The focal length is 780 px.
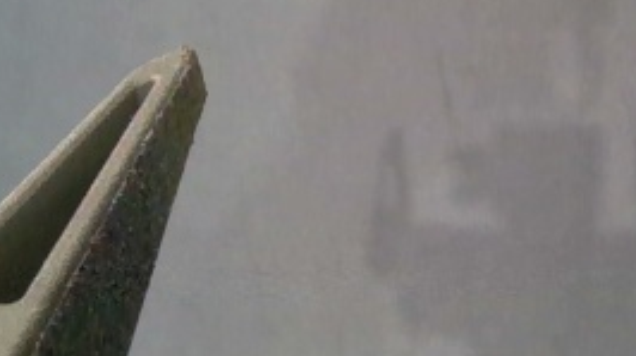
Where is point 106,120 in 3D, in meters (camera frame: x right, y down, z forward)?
(-0.027, -0.008, 0.106)

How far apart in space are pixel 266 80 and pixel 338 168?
51mm

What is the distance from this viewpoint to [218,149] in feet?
1.179

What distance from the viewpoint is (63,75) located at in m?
0.375

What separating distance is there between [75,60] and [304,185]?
0.400 feet

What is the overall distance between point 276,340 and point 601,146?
166 mm

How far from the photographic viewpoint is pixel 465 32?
1.066 feet

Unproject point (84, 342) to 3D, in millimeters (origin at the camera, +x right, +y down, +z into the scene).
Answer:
(-24, 17, 89)

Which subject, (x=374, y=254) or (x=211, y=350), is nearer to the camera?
(x=374, y=254)

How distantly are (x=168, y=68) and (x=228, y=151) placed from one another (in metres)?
0.241

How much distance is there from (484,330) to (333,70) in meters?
0.131

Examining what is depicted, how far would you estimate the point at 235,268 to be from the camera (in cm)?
36.2

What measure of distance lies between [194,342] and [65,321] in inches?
11.56

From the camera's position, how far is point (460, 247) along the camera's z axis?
33.4 centimetres

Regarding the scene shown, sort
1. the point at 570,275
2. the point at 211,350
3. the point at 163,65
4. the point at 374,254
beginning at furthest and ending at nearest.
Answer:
1. the point at 211,350
2. the point at 374,254
3. the point at 570,275
4. the point at 163,65

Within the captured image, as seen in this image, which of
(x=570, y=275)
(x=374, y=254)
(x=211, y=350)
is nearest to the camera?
(x=570, y=275)

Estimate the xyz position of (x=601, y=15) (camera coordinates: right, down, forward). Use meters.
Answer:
(0.119, -0.068, 0.309)

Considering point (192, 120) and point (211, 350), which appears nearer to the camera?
point (192, 120)

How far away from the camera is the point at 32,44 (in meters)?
0.378

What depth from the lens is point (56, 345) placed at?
0.082m

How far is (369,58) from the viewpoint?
1.106 feet

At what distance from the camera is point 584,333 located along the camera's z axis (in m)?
0.322
